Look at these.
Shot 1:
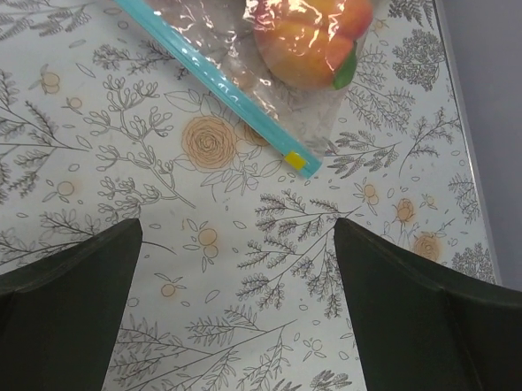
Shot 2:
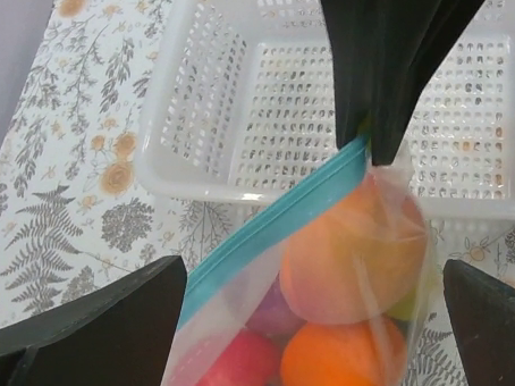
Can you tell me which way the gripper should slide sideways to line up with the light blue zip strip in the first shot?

Left

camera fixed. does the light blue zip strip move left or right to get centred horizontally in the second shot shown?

Left

